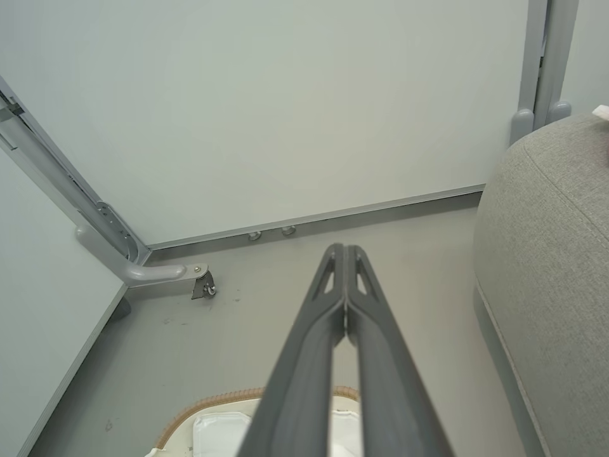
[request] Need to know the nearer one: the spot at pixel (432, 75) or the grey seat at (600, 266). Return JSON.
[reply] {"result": "grey seat at (600, 266)"}
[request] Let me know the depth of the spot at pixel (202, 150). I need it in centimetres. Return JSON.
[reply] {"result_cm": 69.3}
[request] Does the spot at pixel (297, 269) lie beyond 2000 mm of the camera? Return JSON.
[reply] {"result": false}
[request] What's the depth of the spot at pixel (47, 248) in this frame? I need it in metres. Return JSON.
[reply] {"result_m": 0.636}
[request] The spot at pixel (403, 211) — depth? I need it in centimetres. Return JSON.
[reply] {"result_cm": 80.0}
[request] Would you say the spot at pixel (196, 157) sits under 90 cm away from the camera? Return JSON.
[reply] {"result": true}
